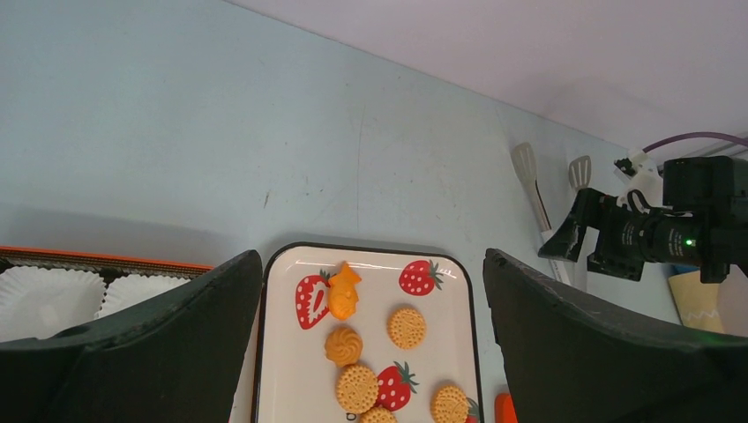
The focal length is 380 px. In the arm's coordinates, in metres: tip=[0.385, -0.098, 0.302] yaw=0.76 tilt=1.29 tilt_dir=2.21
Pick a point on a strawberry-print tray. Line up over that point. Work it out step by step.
Strawberry-print tray: pixel (414, 279)
Going straight down, the gripper lands at: (264, 324)
Error right in the image ~ 0.178 m
Error up in the image ~ 0.061 m
Image right, in the arm's axes = (cos(yaw), sin(yaw)) = (cos(0.76), sin(0.76)) = (0.725, 0.689)
Image up, in the arm's axes = (-sin(yaw), cos(yaw)) = (-0.689, 0.725)
Move = error right * image right + error up * image up = 0.178 * (0.725, 0.689) + 0.061 * (-0.689, 0.725) = (0.087, 0.167) m
New position = tip + move = (0.385, -0.098) + (0.087, 0.167) = (0.472, 0.069) m
Distance to move = sqrt(0.087**2 + 0.167**2) = 0.188 m
Lined up already (within 0.02 m)? 0.188 >= 0.02, so no
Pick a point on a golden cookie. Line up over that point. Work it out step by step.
Golden cookie: pixel (356, 389)
Going straight down, the gripper lands at: (264, 324)
Error right in the image ~ 0.101 m
Error up in the image ~ -0.064 m
Image right, in the arm's axes = (cos(yaw), sin(yaw)) = (cos(0.76), sin(0.76)) = (0.725, 0.689)
Image up, in the arm's axes = (-sin(yaw), cos(yaw)) = (-0.689, 0.725)
Move = error right * image right + error up * image up = 0.101 * (0.725, 0.689) + (-0.064) * (-0.689, 0.725) = (0.117, 0.023) m
New position = tip + move = (0.385, -0.098) + (0.117, 0.023) = (0.502, -0.075) m
Distance to move = sqrt(0.117**2 + 0.023**2) = 0.119 m
Lined up already (within 0.02 m)? 0.119 >= 0.02, so no
